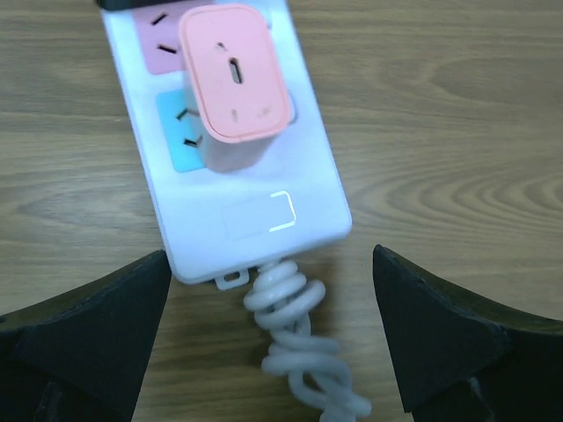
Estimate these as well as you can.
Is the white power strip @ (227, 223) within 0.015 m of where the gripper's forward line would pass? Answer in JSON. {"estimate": false}
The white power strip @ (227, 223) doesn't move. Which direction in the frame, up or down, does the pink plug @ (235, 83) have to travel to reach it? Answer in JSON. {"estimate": "down"}
